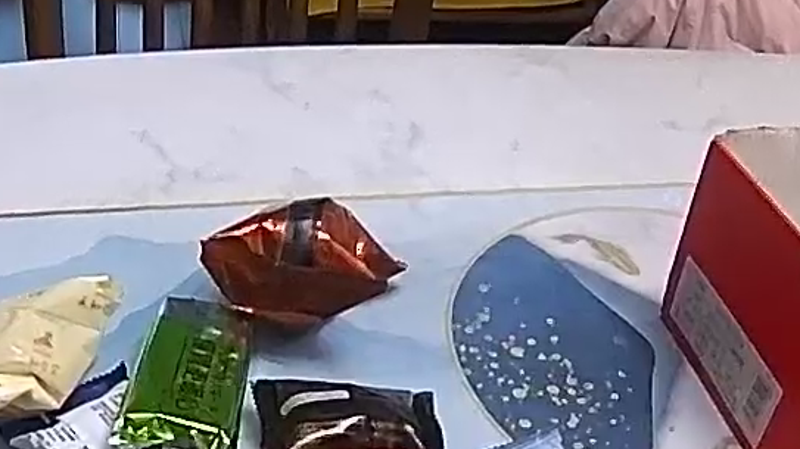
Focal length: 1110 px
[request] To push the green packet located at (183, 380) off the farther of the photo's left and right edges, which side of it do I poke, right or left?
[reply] Left
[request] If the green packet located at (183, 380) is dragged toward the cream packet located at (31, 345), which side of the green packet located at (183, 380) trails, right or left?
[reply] Right
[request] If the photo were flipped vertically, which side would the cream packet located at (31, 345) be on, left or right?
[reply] Left
